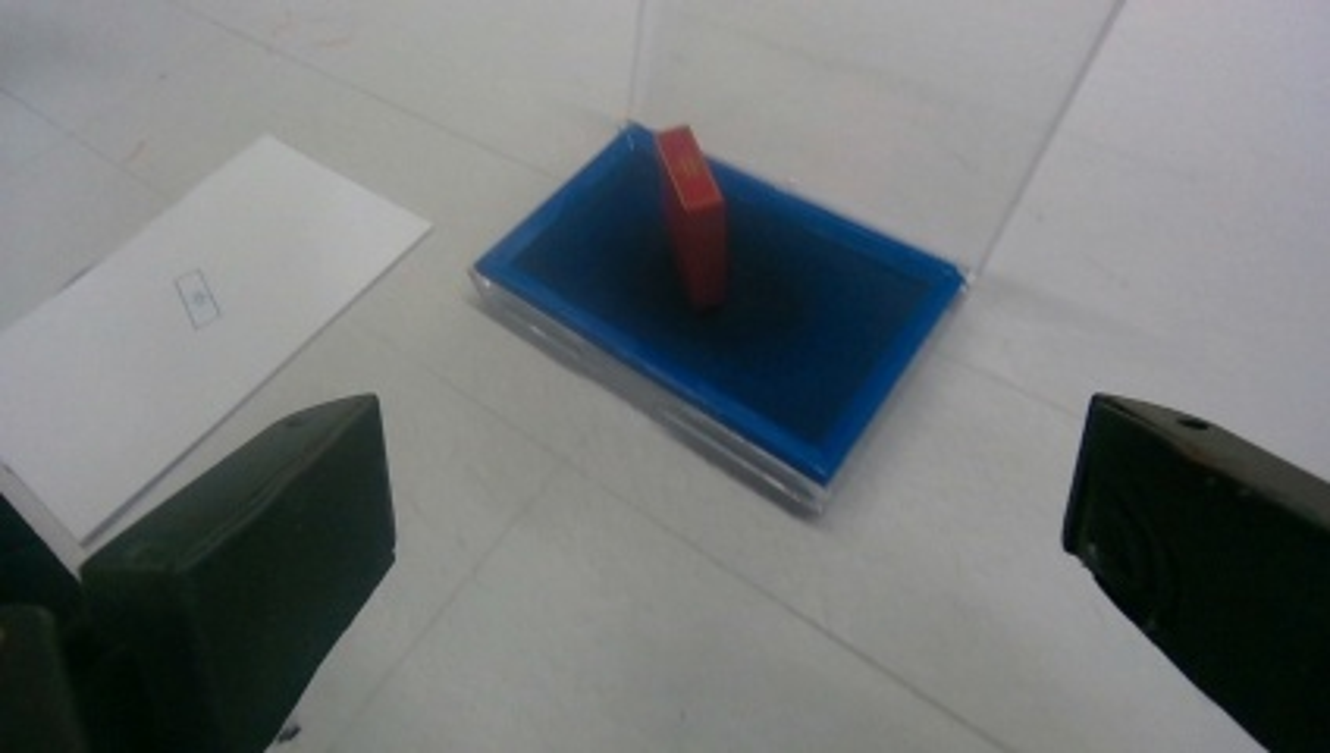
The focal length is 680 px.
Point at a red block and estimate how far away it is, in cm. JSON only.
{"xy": [691, 211], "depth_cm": 17.3}
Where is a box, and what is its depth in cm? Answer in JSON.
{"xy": [738, 331], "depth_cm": 20.2}
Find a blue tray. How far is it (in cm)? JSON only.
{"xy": [832, 425], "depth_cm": 18.4}
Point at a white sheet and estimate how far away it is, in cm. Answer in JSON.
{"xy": [189, 312], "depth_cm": 24.7}
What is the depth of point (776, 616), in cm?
17.4
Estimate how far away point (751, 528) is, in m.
0.19
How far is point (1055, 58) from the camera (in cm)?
19.5
